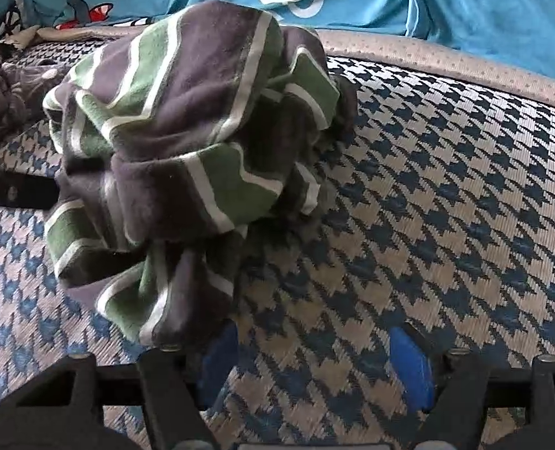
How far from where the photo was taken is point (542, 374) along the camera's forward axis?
0.072m

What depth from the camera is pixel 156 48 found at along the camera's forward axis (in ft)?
0.613

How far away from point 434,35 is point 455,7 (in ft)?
0.109

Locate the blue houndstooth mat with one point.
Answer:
(503, 208)

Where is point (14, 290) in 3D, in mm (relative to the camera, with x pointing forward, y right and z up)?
(206, -157, -38)

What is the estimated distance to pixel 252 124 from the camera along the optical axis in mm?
172

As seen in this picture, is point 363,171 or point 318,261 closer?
point 318,261

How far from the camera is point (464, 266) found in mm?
186

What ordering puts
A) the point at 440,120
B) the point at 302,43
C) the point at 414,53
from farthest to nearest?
1. the point at 414,53
2. the point at 440,120
3. the point at 302,43

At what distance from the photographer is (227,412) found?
0.152 m

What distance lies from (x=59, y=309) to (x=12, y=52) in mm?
571

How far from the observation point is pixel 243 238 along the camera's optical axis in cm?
19.5

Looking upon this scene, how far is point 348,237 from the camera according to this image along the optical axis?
0.208 meters

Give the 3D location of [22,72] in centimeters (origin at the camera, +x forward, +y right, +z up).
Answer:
(34.1, -26.3, 15.5)

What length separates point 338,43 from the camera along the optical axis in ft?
1.149

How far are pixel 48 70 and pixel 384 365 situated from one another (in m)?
0.395

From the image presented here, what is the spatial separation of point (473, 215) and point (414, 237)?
0.038 metres

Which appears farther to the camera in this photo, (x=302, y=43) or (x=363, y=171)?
(x=363, y=171)
